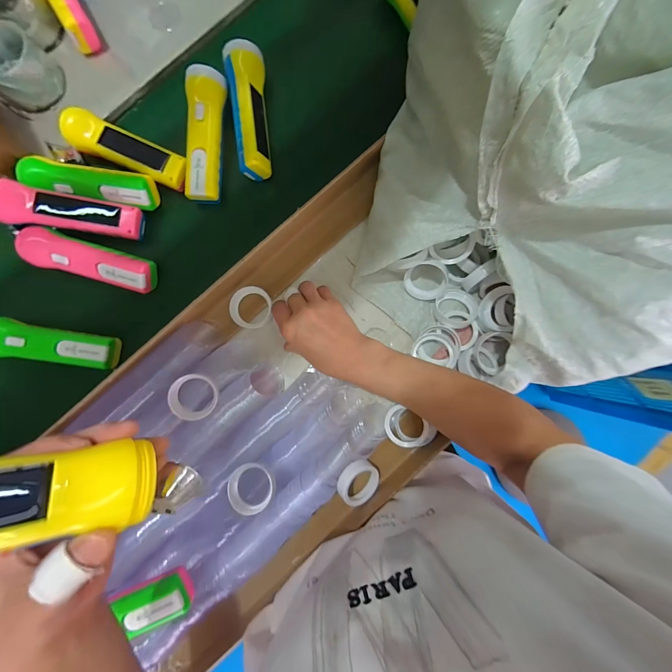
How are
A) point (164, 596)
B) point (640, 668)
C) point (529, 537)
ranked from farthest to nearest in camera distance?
1. point (164, 596)
2. point (529, 537)
3. point (640, 668)

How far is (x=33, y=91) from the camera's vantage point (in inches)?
15.56

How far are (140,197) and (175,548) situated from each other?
1.477 ft

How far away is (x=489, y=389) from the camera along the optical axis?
1.009 feet

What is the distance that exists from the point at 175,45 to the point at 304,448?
0.605 metres

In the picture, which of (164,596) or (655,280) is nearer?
(655,280)

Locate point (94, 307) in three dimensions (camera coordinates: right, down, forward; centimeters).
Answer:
(-39.1, -4.6, 47.0)

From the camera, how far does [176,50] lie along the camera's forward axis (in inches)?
16.96

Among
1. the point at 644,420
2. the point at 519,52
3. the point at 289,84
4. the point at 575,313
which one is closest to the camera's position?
the point at 519,52

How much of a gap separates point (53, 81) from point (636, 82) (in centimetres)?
66.9

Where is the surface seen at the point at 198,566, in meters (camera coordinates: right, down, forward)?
(-0.164, 0.275, 0.347)

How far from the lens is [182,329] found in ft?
1.176

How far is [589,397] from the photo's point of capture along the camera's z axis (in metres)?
0.978

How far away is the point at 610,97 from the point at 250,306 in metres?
0.384

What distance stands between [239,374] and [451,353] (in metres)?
0.272

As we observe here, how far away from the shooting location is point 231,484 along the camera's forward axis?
0.346m

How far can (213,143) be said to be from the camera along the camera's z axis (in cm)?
39.2

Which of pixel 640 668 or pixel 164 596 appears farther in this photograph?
pixel 164 596

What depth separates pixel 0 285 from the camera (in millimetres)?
443

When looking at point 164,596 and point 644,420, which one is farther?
point 644,420

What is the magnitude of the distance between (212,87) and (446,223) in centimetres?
35.8

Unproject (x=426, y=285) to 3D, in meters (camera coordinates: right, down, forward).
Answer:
(0.124, -0.069, 0.400)

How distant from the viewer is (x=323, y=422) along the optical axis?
370mm
